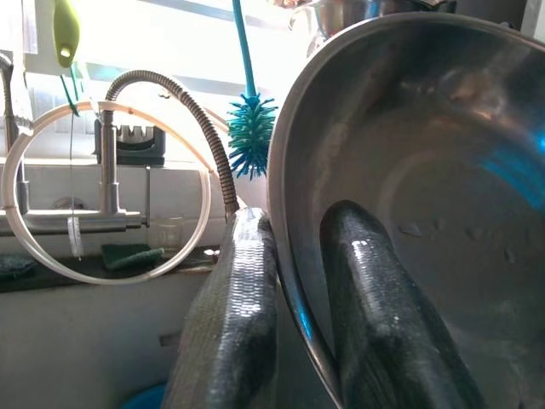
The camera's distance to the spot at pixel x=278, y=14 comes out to 0.48m.
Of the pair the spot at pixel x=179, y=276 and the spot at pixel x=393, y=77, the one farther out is the spot at pixel x=179, y=276.
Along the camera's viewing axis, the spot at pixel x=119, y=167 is 0.44m out.
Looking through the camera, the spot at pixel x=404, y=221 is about 0.15m away.
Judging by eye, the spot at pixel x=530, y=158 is 0.16m from the camera.
